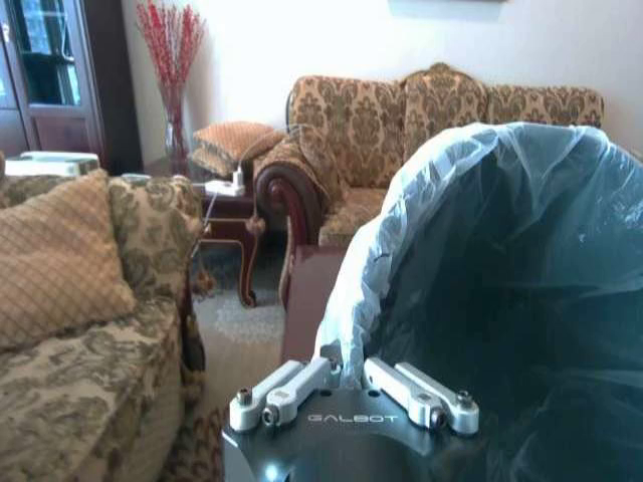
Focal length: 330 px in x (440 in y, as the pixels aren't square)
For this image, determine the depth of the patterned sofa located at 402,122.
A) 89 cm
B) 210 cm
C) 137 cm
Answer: B
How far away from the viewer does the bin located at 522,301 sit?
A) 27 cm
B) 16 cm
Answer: A
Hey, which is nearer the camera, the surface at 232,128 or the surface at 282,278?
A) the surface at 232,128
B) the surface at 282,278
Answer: B
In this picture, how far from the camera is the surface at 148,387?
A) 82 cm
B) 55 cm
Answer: A
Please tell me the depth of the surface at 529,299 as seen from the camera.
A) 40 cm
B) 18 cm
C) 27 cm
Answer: C
